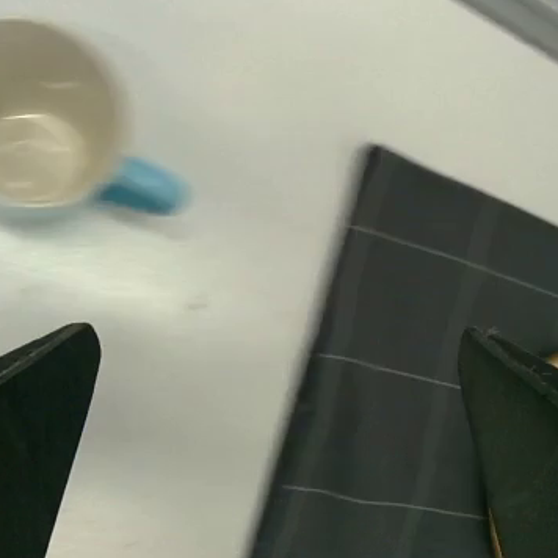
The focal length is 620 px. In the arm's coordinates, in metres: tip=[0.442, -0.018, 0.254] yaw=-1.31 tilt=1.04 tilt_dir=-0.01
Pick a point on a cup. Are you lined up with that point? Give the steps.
Cup: pixel (24, 115)
Going straight down, the gripper lands at: (125, 330)
Error right in the image ≈ -0.061 m
Error up in the image ≈ 0.101 m
Image right, in the arm's axes = (cos(yaw), sin(yaw)) = (cos(-1.31), sin(-1.31)) = (0.258, -0.966)
Image up, in the arm's axes = (-sin(yaw), cos(yaw)) = (0.966, 0.258)
Move = error right · image right + error up · image up = -0.061 · (0.258, -0.966) + 0.101 · (0.966, 0.258) = (0.082, 0.085) m
Goal = tip + move = (0.442, -0.018) + (0.082, 0.085) = (0.524, 0.067) m
Length of the move = √(0.082² + 0.085²) = 0.118 m
Lined up (within 0.02 m)? 0.118 ≥ 0.02, so no
